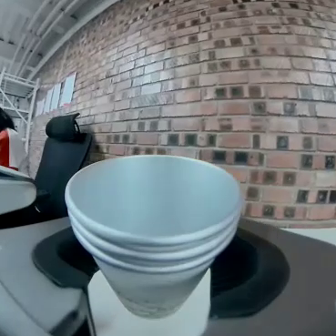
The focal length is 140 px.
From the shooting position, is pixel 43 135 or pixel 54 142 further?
pixel 43 135

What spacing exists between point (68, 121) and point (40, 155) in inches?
39.73

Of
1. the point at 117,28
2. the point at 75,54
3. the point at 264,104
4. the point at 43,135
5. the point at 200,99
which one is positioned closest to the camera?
the point at 264,104

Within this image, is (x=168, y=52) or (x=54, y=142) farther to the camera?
(x=54, y=142)

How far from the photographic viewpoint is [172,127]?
527mm

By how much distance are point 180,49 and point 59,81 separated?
1.28 meters

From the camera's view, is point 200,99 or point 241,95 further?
point 200,99

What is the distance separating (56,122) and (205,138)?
844mm

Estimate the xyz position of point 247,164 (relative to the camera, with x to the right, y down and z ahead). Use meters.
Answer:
(0.262, -0.006, 0.428)

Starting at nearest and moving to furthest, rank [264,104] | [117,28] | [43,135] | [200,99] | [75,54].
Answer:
[264,104] → [200,99] → [117,28] → [75,54] → [43,135]

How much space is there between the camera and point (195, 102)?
479mm

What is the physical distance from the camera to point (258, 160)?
412mm

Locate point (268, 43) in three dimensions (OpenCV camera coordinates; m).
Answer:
(0.396, -0.442, 0.328)

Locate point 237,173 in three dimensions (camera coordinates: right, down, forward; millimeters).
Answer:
(232, 23, 445)

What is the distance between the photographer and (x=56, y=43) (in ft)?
3.70

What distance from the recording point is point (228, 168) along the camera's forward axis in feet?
1.49

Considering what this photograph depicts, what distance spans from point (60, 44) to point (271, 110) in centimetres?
232.8

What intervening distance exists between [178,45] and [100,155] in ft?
2.24

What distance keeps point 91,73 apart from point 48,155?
63.4cm

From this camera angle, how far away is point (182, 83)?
0.49 m

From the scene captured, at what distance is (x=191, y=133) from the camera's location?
1.629 feet

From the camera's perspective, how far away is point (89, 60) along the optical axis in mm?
744

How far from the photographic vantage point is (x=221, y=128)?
1.480 feet
